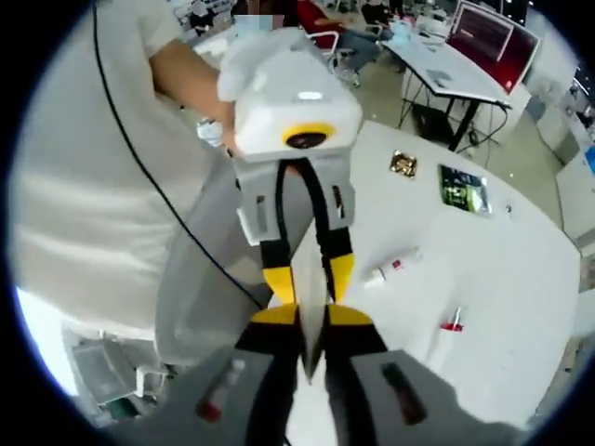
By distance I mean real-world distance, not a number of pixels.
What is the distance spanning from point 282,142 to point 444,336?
0.409m

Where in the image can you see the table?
[502,307]

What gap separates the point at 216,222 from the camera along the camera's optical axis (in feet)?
0.928

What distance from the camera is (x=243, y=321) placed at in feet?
0.990

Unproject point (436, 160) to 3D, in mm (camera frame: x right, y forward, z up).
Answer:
(311, 397, 142)

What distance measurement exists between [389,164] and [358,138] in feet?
0.345

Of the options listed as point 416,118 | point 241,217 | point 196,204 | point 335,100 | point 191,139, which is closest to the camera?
point 335,100

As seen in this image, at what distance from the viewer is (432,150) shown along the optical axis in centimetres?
40.9

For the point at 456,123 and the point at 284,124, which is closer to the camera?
the point at 284,124

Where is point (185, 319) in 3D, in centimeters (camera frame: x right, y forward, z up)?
(-20.6, 23.9, -16.7)

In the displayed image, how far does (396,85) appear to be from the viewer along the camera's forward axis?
1650 millimetres

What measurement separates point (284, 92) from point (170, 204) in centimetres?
22.7

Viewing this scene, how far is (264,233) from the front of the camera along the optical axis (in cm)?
13.6

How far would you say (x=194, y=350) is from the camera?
0.737 feet

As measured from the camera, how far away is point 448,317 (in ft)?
0.876

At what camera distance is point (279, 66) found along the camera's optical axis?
0.233 ft

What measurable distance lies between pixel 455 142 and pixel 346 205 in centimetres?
80.4

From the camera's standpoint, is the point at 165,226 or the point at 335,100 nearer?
the point at 335,100
